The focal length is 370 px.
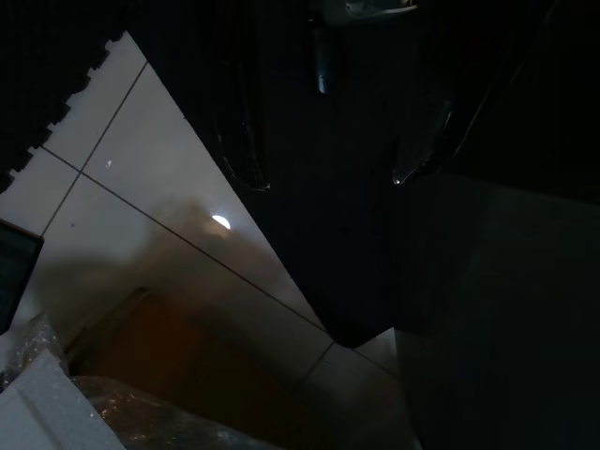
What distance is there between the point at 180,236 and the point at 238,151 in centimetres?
63.4

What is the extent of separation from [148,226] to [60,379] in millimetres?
370

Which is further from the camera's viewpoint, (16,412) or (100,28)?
(100,28)

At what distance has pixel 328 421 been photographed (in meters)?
0.852

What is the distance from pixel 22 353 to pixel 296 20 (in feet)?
1.954

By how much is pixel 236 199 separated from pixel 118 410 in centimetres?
39.2

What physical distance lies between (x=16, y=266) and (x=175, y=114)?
1.323 ft

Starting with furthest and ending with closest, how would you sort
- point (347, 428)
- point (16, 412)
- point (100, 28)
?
1. point (347, 428)
2. point (100, 28)
3. point (16, 412)

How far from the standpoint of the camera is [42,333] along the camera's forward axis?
0.416 m

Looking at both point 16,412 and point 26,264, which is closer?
point 16,412

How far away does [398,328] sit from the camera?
0.778 metres

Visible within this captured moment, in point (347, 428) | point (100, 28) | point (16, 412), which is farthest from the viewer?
point (347, 428)

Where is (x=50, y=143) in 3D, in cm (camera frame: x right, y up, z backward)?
(-43.5, 15.2, -62.9)

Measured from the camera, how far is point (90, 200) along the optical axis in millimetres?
658

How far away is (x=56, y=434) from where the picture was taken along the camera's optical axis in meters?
0.323

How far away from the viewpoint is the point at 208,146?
645mm

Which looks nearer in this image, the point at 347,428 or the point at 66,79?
the point at 66,79

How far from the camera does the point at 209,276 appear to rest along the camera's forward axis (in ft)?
2.336

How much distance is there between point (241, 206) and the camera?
0.678 metres

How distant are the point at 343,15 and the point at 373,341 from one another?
2.054ft

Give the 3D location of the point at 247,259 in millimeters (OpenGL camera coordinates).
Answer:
(-102, -52, -707)

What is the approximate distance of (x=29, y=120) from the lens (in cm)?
59.0

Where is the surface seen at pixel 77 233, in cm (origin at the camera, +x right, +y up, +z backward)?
(-41.3, -0.4, -67.2)
